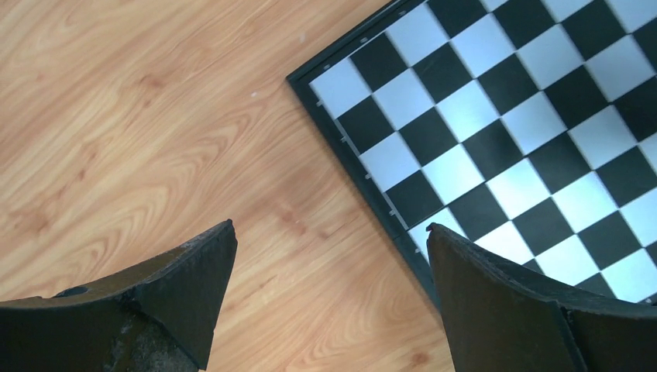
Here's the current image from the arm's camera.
Looking at this photo, what's the depth of the spot at pixel (569, 203)? Use cm. 25.6 centimetres
At what distance from the camera does the spot at pixel (312, 57) appear? Use cm. 28.9 centimetres
Is the spot at pixel (242, 301) less than 70 centimetres out from the lens? (Y/N) Y
Is the spot at pixel (522, 100) more than 20 centimetres from where the picture was taken? (Y/N) Y
Compare the spot at pixel (478, 263) with the spot at pixel (469, 112): which one is closer to the camera? the spot at pixel (478, 263)
From where this photo was taken, how far away is the spot at pixel (300, 249)? Use cm. 30.4 centimetres
How far is the spot at pixel (469, 112) away from the spot at pixel (300, 249)? Use cm. 18.3 centimetres
How far are the spot at pixel (242, 301) and the spot at pixel (312, 57) from each other? Use cm. 23.1 centimetres
